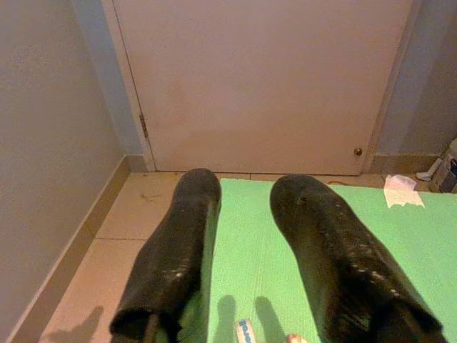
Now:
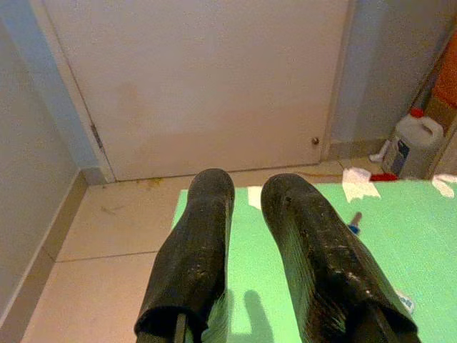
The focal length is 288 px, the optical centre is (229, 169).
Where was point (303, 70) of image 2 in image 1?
[352, 77]
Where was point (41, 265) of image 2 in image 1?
[82, 239]
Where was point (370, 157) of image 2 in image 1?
[417, 175]
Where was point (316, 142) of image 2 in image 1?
[359, 153]
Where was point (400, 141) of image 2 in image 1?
[453, 160]
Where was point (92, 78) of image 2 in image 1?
[146, 71]
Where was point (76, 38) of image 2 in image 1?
[136, 32]
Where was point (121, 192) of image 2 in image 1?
[159, 182]
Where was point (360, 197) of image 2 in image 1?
[402, 204]
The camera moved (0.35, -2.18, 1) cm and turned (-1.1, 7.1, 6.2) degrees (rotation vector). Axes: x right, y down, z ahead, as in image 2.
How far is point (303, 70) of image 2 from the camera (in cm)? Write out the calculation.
Match in image 1: (352, 77)
Lens distortion: small
With the camera's turn undone = (352, 77) rotated by (1.1, -7.1, -6.2) degrees = (302, 64)
Disparity in y = 64 − 70 = -6 px, too small to triangulate
Depth by eye ≈ 94.5 cm
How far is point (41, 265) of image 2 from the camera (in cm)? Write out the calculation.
Match in image 1: (82, 239)
Lens distortion: small
With the camera's turn undone = (82, 239) rotated by (1.1, -7.1, -6.2) degrees = (44, 257)
Disparity in y = 257 − 265 = -8 px, too small to triangulate
Depth by eye ≈ 85.4 cm
